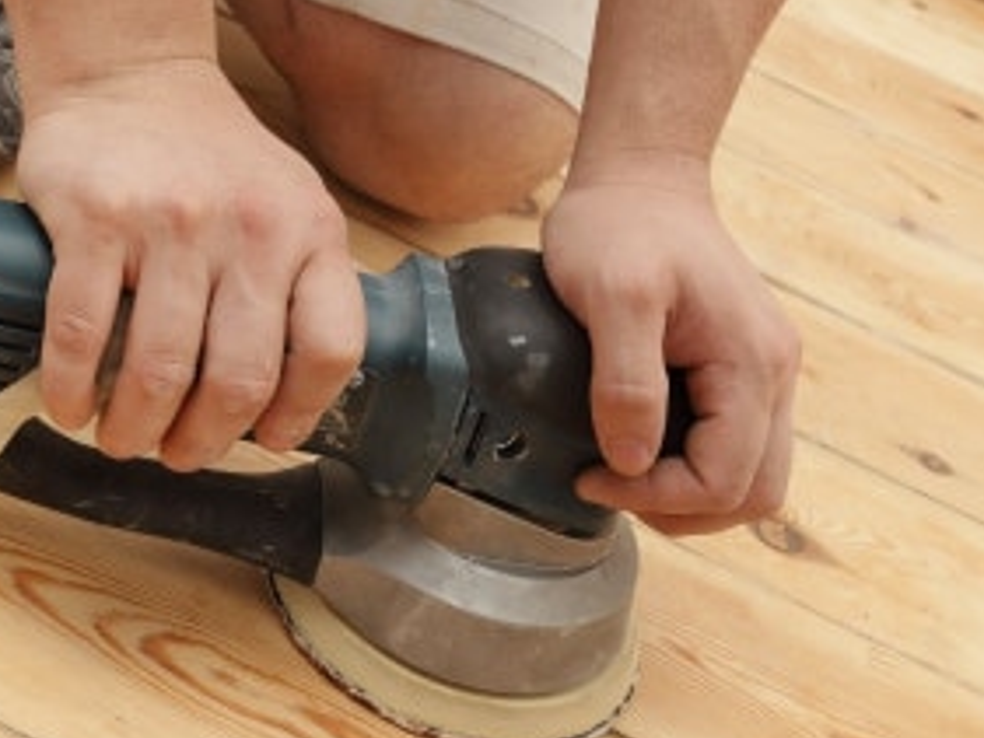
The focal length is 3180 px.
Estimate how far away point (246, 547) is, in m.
1.261
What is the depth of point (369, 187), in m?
1.609
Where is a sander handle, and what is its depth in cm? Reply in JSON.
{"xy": [393, 421], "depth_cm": 120.2}
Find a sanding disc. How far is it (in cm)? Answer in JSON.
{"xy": [446, 697], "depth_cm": 125.5}
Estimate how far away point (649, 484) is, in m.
1.217
